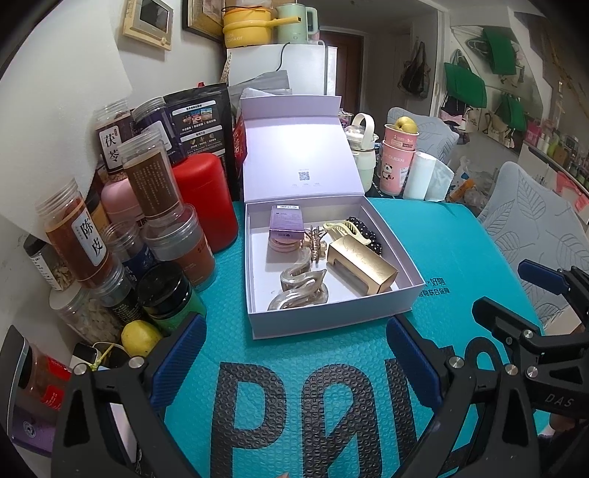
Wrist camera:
Q1. From this vantage point, how far off is the point at 150,345? No need to be exact.
A1. 21 cm

Q2. From this vantage point, how far off is the point at 252,320? No need to be exact.
A2. 23 cm

Q3. From this vantage point, how far off is the point at 329,60? No need to be exact.
A3. 81 cm

Q4. From this vantage point, how far off is the point at 170,208? No need to be exact.
A4. 25 cm

Q5. From this vantage point, how far off is the point at 444,243? No need to be exact.
A5. 39 cm

Q6. From this vantage point, how far off is the point at 176,169? No need to be exact.
A6. 29 cm

Q7. For this image, determine the depth of the point at 380,235. No need to be exact.
A7. 36 cm

Q8. how far is the point at 444,243 from the point at 176,169 in real life
No need to be exact.
A8. 50 cm

